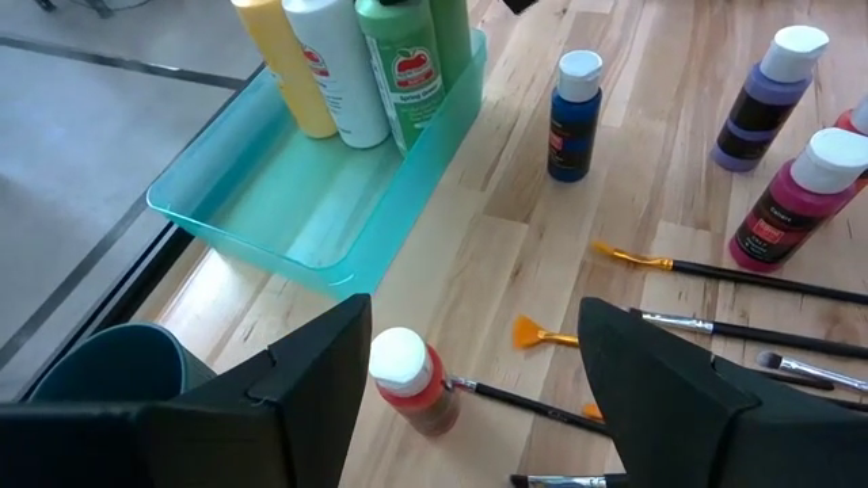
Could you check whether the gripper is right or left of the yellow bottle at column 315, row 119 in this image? Right
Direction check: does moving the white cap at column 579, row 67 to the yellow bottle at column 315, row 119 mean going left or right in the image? Left
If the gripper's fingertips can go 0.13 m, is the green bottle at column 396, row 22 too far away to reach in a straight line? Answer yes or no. Yes
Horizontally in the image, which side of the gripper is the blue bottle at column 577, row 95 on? Right
